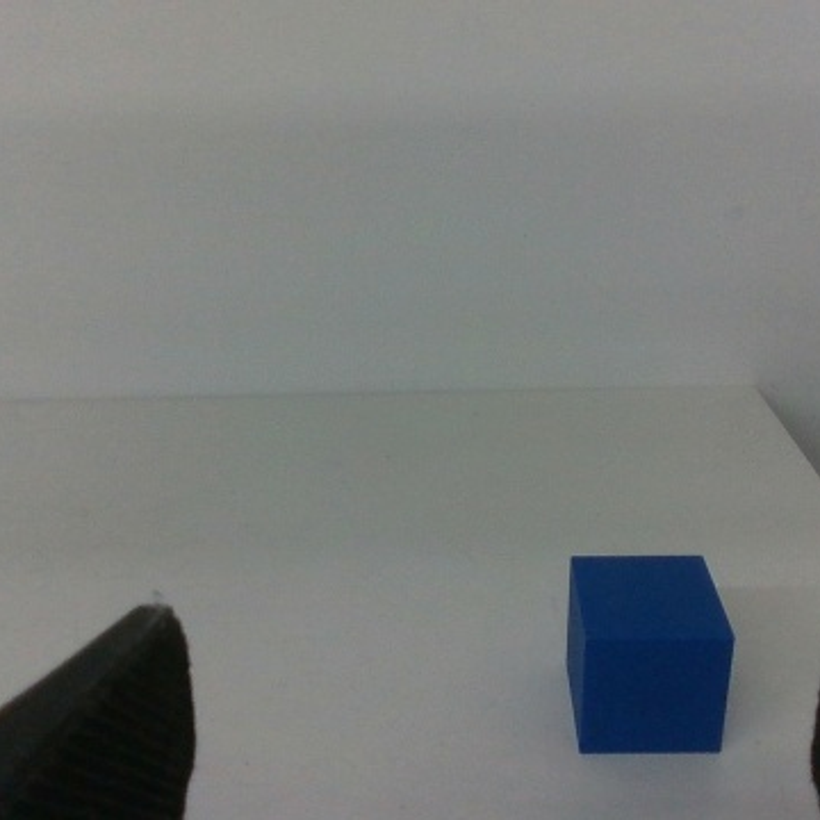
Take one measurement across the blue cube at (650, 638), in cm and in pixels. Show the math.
Physical size ≈ 6.7 cm
Opposite edges: (650, 556), (650, 750)
Size in pixels = 750 - 556 = 194 px
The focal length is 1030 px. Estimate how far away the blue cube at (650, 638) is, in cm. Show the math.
Distance = focal length × physical size / size in pixels = 1030 × 6.7 / 194 = 35.6 cm
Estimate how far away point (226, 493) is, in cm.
54.6
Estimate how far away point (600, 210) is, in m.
0.611
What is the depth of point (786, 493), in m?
0.537
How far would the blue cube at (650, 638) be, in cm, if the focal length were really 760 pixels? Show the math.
Distance = focal length × physical size / size in pixels = 760 × 6.7 / 194 = 26.2 cm
